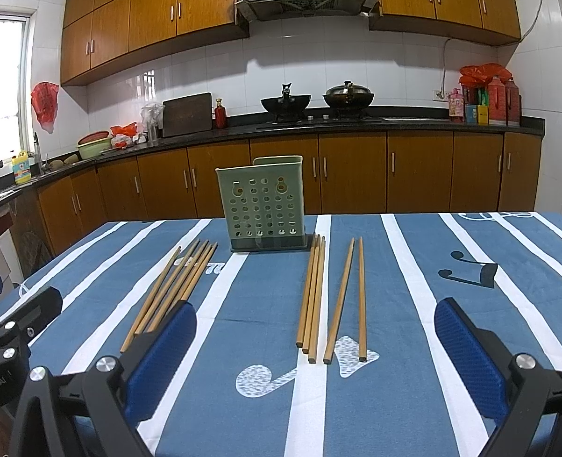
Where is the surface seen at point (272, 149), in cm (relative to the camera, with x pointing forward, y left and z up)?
(153.8, 5.4, 43.0)

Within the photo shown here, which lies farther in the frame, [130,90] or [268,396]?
[130,90]

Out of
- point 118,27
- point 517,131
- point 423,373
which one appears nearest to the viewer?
point 423,373

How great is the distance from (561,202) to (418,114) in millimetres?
1233

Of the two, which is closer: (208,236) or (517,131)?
(208,236)

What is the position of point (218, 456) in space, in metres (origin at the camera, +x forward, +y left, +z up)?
(0.165, 0.054, -0.173)

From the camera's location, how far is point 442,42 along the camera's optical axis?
1.60m

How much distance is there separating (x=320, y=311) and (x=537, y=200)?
2.07 meters

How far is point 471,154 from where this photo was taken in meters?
1.40

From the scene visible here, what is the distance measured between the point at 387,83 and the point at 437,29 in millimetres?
594

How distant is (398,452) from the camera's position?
150 millimetres

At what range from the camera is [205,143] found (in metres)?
1.56

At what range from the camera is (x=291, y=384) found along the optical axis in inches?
9.01

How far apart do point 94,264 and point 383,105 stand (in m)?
2.02

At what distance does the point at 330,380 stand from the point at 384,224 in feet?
1.23

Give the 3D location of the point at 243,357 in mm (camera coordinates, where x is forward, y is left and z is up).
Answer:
(265, 40, -128)

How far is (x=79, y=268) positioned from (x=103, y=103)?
92.68 inches

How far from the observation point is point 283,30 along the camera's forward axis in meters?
1.74

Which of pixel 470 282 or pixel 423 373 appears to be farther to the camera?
pixel 470 282

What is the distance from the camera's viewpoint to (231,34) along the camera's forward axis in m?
1.67

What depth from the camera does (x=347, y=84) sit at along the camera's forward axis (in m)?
1.58

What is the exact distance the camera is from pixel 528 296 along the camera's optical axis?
26.1 cm

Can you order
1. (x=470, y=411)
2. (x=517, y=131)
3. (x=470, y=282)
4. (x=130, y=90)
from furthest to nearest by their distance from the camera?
(x=130, y=90), (x=517, y=131), (x=470, y=282), (x=470, y=411)
